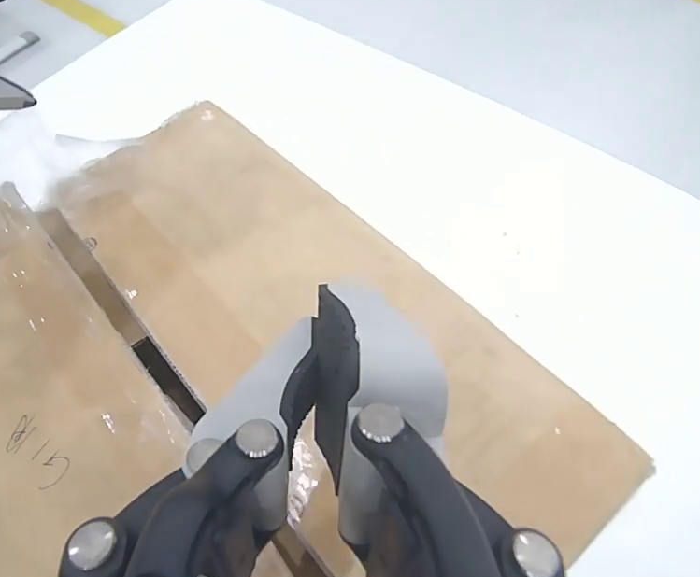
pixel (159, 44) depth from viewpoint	24 inches
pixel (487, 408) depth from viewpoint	7 inches
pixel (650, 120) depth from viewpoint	53 inches
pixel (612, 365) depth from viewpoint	14 inches
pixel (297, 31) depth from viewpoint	24 inches
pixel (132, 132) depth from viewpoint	21 inches
